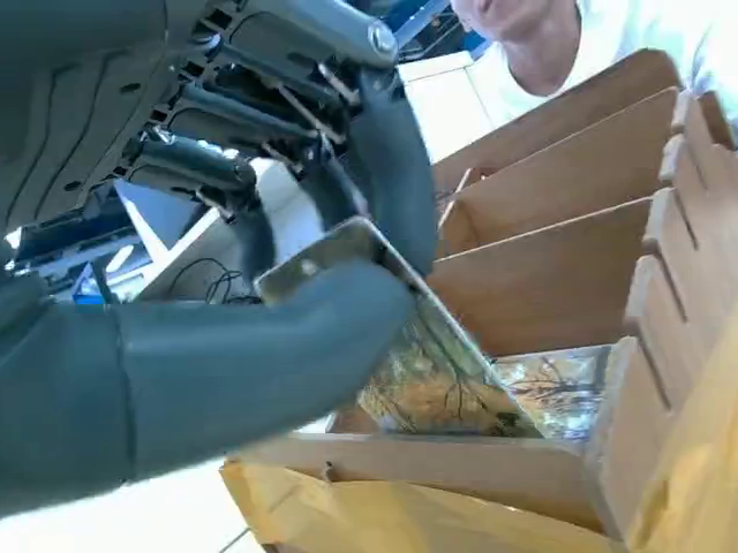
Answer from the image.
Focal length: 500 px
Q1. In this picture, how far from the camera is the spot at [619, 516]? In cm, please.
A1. 9.1 cm.

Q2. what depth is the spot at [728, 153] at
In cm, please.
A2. The spot at [728, 153] sits about 16.6 cm away.

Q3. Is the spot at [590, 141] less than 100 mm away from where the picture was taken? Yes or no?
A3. no

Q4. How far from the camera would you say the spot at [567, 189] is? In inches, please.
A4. 7.8 in, roughly.

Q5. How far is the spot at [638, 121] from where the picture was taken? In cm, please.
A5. Estimated at 17.4 cm.

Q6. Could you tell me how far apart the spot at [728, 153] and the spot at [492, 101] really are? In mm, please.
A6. That's roughly 366 mm.

